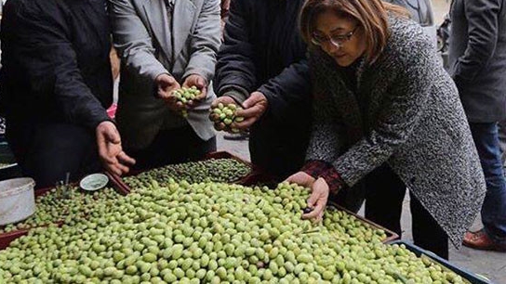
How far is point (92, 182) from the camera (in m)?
2.455
